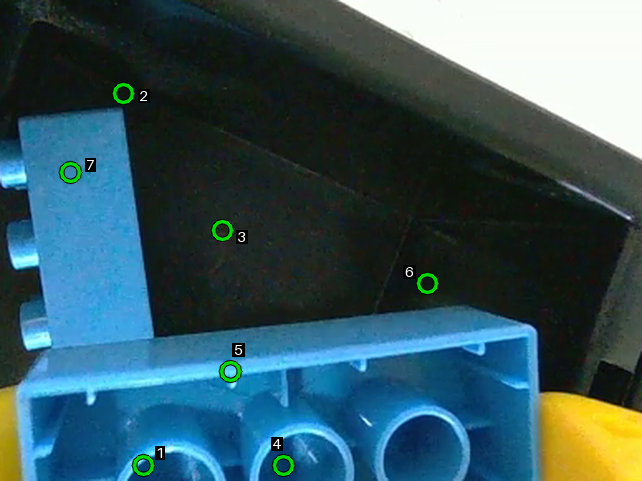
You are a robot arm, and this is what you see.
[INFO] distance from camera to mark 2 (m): 0.149
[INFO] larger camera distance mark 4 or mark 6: mark 6
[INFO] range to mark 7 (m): 0.117
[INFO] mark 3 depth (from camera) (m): 0.158
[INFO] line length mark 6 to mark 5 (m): 0.083
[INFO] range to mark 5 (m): 0.080
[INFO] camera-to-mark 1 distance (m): 0.087
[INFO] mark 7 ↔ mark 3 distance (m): 0.048
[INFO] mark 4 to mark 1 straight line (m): 0.019
